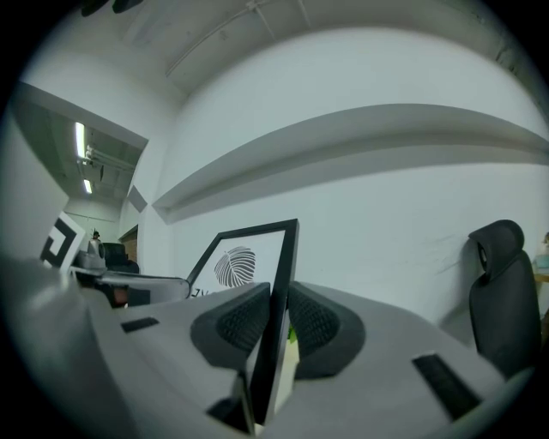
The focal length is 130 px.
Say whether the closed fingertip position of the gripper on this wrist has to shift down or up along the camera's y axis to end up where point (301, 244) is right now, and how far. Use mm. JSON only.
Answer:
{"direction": "down", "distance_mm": 43}

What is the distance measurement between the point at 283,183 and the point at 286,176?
3.6cm

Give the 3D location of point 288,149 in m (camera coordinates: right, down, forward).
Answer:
(0.041, -0.279, 0.488)

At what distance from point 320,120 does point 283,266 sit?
44.4 centimetres

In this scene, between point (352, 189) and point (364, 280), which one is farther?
point (352, 189)

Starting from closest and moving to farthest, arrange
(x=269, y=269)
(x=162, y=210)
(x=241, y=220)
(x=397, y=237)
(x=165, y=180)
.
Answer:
(x=269, y=269)
(x=397, y=237)
(x=241, y=220)
(x=165, y=180)
(x=162, y=210)

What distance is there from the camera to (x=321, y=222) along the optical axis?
1.445ft

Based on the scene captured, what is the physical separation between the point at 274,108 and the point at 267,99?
0.105 meters

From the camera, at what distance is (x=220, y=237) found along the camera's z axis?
0.192 metres

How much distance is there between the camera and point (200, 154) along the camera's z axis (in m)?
0.560

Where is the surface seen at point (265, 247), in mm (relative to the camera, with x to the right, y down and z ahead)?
(-15, 34, 149)

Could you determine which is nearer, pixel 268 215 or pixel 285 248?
pixel 285 248

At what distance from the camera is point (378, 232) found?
36.1cm

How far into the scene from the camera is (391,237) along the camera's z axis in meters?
0.341

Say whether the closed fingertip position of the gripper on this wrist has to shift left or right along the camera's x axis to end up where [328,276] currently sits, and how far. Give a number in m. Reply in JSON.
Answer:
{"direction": "right", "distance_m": 0.179}

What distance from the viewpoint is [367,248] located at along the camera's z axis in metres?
0.369

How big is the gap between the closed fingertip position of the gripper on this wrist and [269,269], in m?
0.024

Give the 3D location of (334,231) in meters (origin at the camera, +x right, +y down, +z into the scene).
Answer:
(0.189, 0.047, 0.419)

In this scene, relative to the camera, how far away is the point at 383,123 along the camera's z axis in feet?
1.038

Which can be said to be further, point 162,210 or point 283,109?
point 162,210

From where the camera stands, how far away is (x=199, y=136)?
2.007 feet

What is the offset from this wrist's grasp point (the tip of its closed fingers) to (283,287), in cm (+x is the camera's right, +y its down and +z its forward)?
(1.2, 1.2, 0.6)

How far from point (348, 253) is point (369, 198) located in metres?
0.200

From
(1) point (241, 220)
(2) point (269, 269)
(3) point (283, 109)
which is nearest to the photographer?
(2) point (269, 269)

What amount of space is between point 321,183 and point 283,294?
17.10 inches

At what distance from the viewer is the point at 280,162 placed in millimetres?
542

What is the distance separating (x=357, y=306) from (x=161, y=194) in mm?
1100
